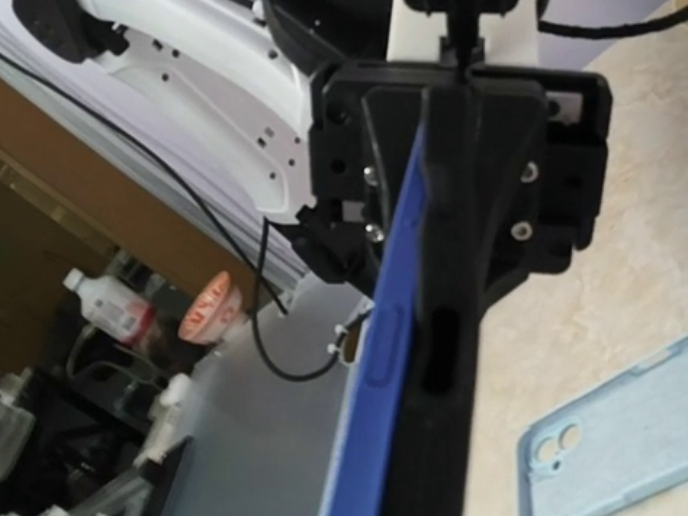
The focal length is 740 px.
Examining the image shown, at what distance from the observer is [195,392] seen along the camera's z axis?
3.372 feet

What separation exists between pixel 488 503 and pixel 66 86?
69.1 cm

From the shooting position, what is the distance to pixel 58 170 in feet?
5.646

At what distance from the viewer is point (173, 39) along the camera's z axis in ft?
1.344

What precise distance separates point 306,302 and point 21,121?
113.6 centimetres

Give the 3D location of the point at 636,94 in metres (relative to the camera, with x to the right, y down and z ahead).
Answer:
(0.240, -0.133, 0.574)

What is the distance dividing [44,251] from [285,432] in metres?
4.917

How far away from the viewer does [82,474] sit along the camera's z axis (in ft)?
10.629

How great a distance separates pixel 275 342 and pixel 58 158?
1.073m

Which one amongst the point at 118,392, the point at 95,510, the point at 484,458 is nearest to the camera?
the point at 484,458

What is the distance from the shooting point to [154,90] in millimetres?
519

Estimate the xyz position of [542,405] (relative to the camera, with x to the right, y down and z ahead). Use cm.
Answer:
(12.2, 9.2, 44.5)

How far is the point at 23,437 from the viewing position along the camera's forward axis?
2.800 meters

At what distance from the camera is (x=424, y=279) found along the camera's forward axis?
0.130 m

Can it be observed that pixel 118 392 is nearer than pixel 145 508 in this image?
No

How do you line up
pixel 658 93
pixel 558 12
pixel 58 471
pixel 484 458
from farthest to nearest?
pixel 58 471 > pixel 558 12 > pixel 658 93 > pixel 484 458

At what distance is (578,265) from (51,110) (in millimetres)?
649

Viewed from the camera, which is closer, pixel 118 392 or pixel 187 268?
pixel 187 268

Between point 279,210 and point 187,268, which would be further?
point 187,268

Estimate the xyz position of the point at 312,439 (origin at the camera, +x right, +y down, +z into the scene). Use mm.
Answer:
(-28, 164, 659)

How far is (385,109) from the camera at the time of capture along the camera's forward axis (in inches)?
8.48

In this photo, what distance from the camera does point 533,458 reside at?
420mm

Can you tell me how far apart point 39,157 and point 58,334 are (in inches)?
130.82
